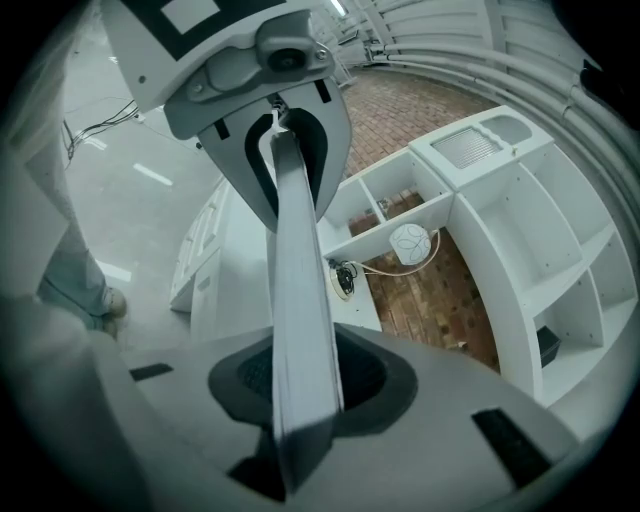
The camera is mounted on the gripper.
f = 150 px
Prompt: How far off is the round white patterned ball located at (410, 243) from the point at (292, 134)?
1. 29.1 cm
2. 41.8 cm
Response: 2. 41.8 cm

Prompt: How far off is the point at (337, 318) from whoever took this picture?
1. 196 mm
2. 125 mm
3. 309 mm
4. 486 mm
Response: 4. 486 mm

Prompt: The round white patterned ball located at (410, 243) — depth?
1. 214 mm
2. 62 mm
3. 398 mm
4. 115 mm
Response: 3. 398 mm

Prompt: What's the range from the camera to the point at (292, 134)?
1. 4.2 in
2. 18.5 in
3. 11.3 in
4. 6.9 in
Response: 1. 4.2 in

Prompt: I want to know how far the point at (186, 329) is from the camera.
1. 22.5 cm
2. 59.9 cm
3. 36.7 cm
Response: 2. 59.9 cm

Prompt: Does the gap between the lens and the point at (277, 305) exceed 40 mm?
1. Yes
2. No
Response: 1. Yes

